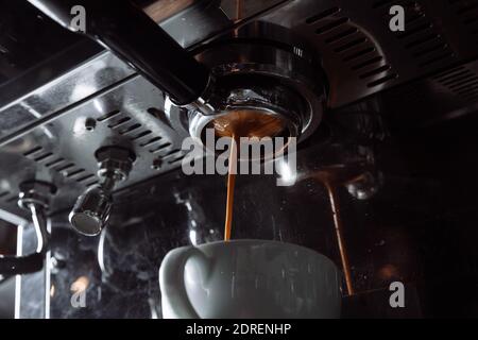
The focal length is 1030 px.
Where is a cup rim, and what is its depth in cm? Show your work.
Location: (269, 242)
Edges: (186, 245), (338, 266)
Size in pixels = sqrt((338 - 186)**2 + (266 - 245)**2) = 153 px
Physical size ~ 9.1 cm
Distance from the camera = focal length * physical size / size in pixels = 1030 * 9.1 / 153 = 61.3 cm
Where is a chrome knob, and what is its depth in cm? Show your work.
Location: (101, 193)
Edges: (81, 233), (122, 148)
Size in pixels = sqrt((122 - 81)**2 + (233 - 148)**2) = 94 px
Physical size ~ 6.5 cm
Distance from the camera = focal length * physical size / size in pixels = 1030 * 6.5 / 94 = 71.2 cm
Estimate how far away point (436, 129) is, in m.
0.719
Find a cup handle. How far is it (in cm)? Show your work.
Location: (177, 282)
Edges: (178, 318), (180, 250)
Size in pixels = sqrt((180 - 178)**2 + (318 - 250)**2) = 68 px
Physical size ~ 3.9 cm
Distance from the camera = focal length * physical size / size in pixels = 1030 * 3.9 / 68 = 59.1 cm
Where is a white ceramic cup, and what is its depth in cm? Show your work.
Location: (249, 281)
Edges: (159, 278), (338, 283)
Size in pixels = sqrt((338 - 159)**2 + (283 - 278)**2) = 179 px
Physical size ~ 10.2 cm
Distance from the camera = focal length * physical size / size in pixels = 1030 * 10.2 / 179 = 58.7 cm
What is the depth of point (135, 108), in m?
0.710
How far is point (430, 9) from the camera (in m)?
0.622
